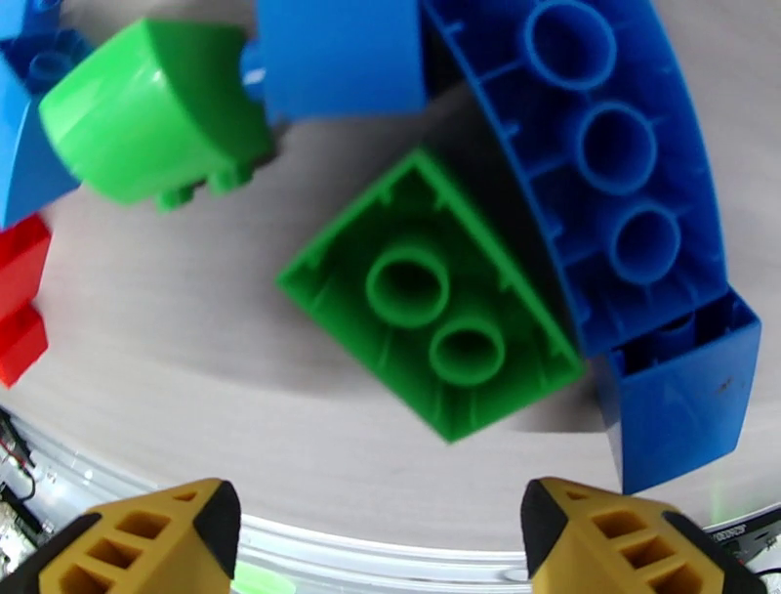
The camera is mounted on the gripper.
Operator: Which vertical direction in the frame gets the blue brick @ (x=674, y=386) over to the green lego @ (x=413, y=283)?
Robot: up
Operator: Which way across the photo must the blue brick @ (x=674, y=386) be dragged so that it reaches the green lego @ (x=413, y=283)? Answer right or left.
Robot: left
